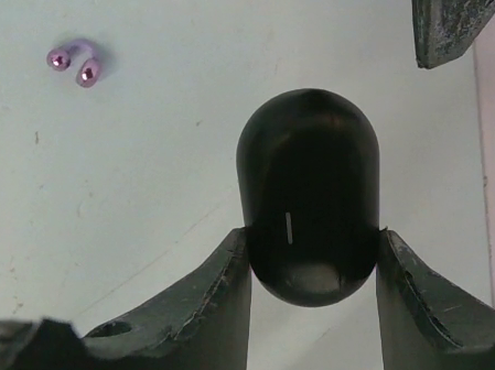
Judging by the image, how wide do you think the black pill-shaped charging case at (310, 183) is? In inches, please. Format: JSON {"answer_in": 1.5}
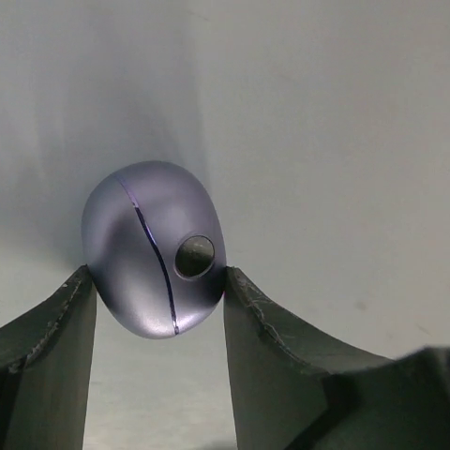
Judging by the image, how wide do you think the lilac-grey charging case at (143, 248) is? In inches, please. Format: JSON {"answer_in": 1.7}
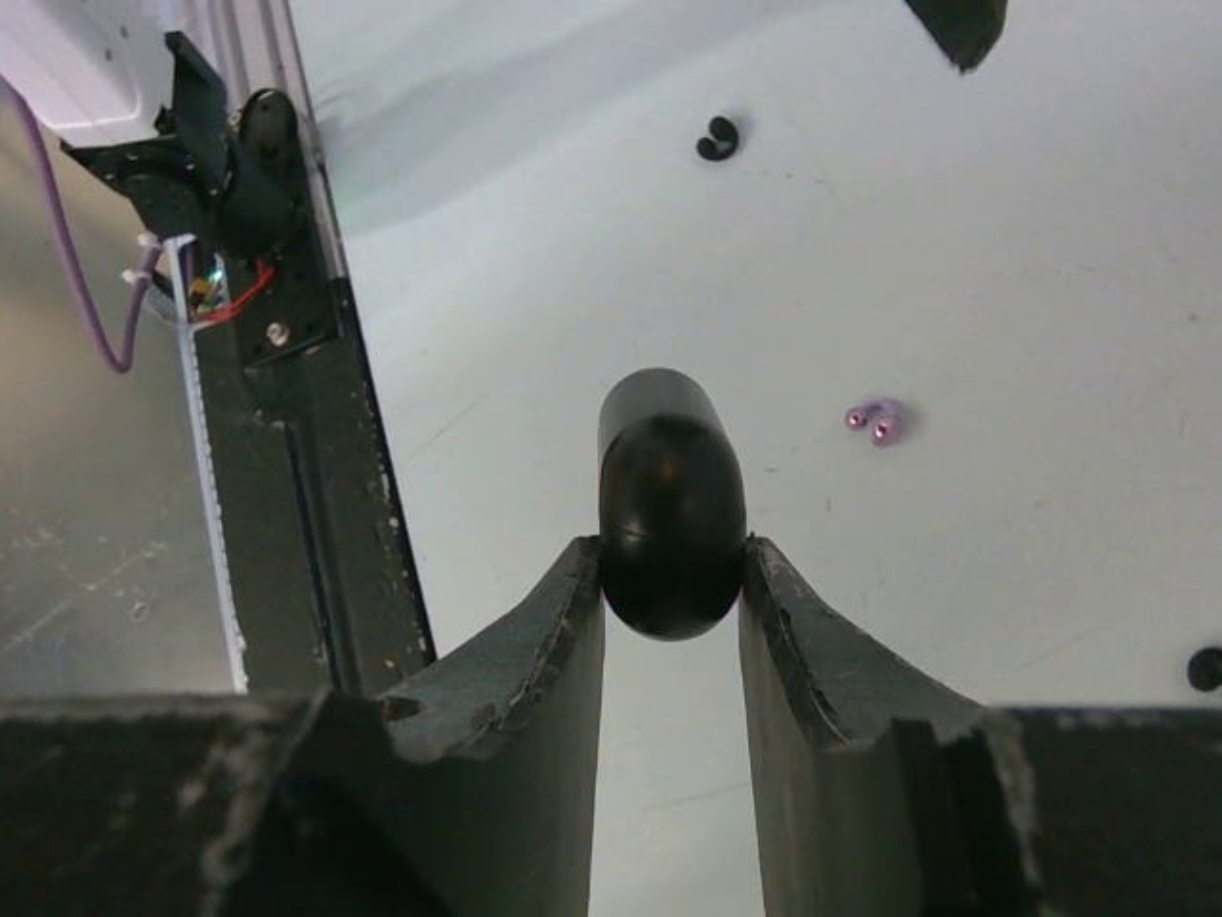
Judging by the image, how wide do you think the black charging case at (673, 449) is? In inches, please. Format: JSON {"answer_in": 0.9}
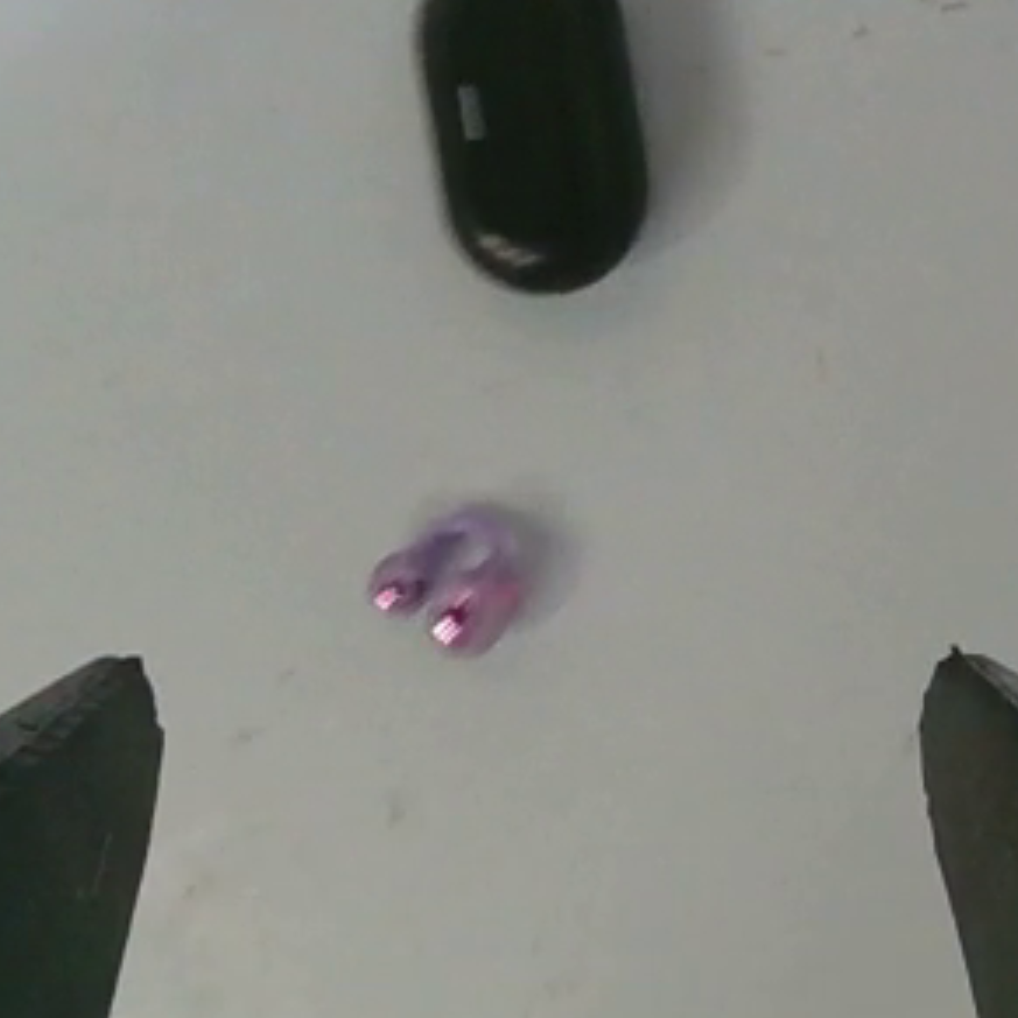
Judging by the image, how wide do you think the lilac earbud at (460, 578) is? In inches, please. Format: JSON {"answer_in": 1.0}
